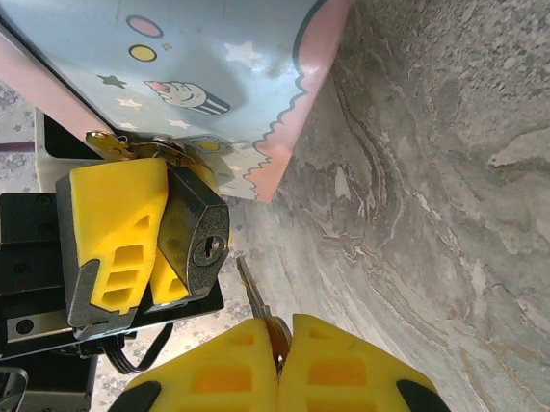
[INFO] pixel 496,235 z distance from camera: 3.8 in.
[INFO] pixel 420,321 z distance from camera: 5.5 in.
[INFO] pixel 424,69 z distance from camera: 4.7 in.
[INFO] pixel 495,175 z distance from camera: 3.7 in.
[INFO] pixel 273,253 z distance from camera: 18.0 in.
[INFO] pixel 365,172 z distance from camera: 6.7 in.
